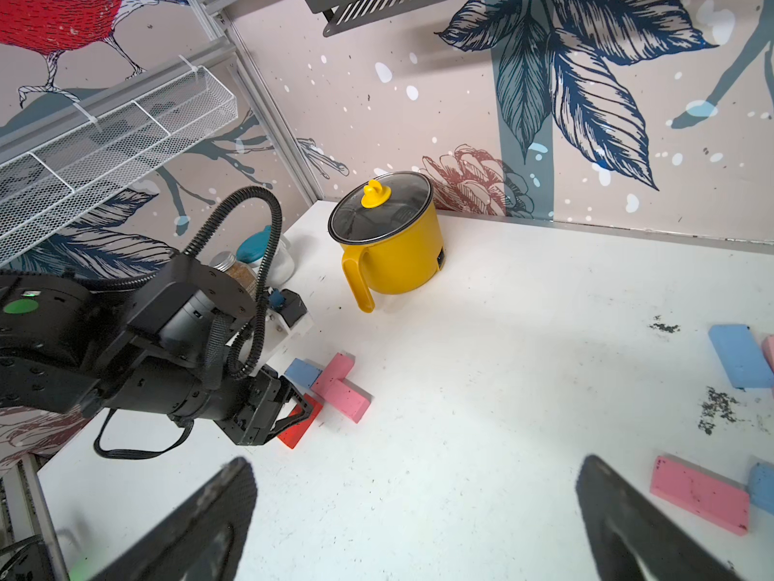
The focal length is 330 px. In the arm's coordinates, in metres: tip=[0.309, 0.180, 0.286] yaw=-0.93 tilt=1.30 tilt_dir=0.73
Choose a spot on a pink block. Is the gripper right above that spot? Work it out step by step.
Pink block: at (690, 489)
Where the gripper would land: below the picture
Gap right in the picture ≈ 0.161 m
Gap up in the picture ≈ 0.058 m
Picture right, in the arm's axes = (cos(yaw), sin(yaw)) = (cos(-0.93), sin(-0.93)) = (0.598, -0.802)
Picture up, in the arm's axes = (-sin(yaw), cos(yaw)) = (0.802, 0.598)
Move = gap right × picture right + gap up × picture up = 0.161 × (0.598, -0.802) + 0.058 × (0.802, 0.598) = (0.143, -0.094) m
New position = tip + move = (0.309, 0.180) + (0.143, -0.094) = (0.452, 0.086) m
Length of the move = √(0.143² + (-0.094)²) = 0.171 m
Lined up (within 0.02 m)? 0.171 ≥ 0.02, so no
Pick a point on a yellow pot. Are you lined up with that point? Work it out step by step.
Yellow pot: at (384, 226)
Where the gripper would land: below the picture
Gap right in the picture ≈ -0.090 m
Gap up in the picture ≈ 0.355 m
Picture right, in the arm's axes = (cos(yaw), sin(yaw)) = (cos(-0.93), sin(-0.93)) = (0.598, -0.802)
Picture up, in the arm's axes = (-sin(yaw), cos(yaw)) = (0.802, 0.598)
Move = gap right × picture right + gap up × picture up = -0.090 × (0.598, -0.802) + 0.355 × (0.802, 0.598) = (0.231, 0.284) m
New position = tip + move = (0.309, 0.180) + (0.231, 0.284) = (0.540, 0.464) m
Length of the move = √(0.231² + 0.284²) = 0.366 m
Lined up (within 0.02 m)? 0.366 ≥ 0.02, so no
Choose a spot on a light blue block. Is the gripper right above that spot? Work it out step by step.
Light blue block: at (742, 358)
Where the gripper would land: below the picture
Gap right in the picture ≈ 0.261 m
Gap up in the picture ≈ 0.159 m
Picture right, in the arm's axes = (cos(yaw), sin(yaw)) = (cos(-0.93), sin(-0.93)) = (0.598, -0.802)
Picture up, in the arm's axes = (-sin(yaw), cos(yaw)) = (0.802, 0.598)
Move = gap right × picture right + gap up × picture up = 0.261 × (0.598, -0.802) + 0.159 × (0.802, 0.598) = (0.284, -0.114) m
New position = tip + move = (0.309, 0.180) + (0.284, -0.114) = (0.593, 0.066) m
Length of the move = √(0.284² + (-0.114)²) = 0.306 m
Lined up (within 0.02 m)? 0.306 ≥ 0.02, so no
